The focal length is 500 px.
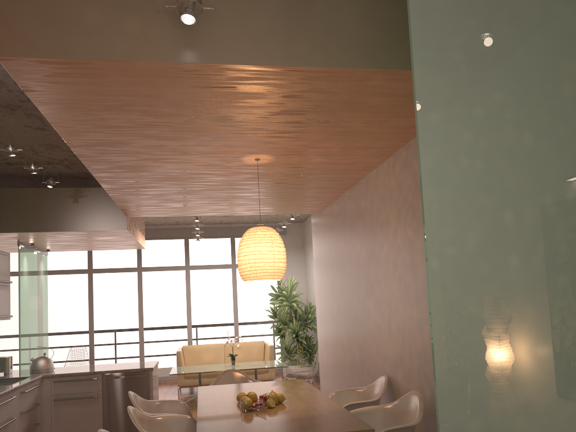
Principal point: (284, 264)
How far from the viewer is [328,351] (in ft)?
21.9

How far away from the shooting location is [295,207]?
6445 millimetres

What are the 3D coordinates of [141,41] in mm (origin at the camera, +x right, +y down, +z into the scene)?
(-709, -1104, 2466)

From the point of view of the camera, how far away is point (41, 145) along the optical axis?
17.7 feet

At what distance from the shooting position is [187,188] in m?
5.11

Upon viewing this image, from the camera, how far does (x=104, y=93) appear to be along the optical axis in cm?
279

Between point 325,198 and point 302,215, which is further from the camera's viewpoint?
point 302,215

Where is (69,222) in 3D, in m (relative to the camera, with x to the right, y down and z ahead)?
(-2.77, -0.54, 6.40)

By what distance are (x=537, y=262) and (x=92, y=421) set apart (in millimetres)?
5300

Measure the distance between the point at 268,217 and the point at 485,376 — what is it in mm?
9265

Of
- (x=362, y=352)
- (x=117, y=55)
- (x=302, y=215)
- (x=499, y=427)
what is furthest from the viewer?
(x=302, y=215)

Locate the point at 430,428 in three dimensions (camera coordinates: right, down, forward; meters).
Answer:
(1.10, 1.24, 3.74)

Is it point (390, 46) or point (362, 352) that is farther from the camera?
point (362, 352)

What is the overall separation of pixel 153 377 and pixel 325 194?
2957 mm

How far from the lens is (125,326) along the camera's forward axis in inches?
418

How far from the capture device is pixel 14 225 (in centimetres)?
629

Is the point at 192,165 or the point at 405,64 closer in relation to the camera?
the point at 405,64

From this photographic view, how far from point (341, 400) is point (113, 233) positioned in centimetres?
386

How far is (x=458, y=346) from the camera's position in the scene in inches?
58.5

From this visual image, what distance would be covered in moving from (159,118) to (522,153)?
2337 millimetres

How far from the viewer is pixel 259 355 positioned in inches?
385

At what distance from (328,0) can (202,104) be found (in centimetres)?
92

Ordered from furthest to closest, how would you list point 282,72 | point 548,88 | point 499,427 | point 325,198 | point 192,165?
point 325,198, point 192,165, point 282,72, point 548,88, point 499,427
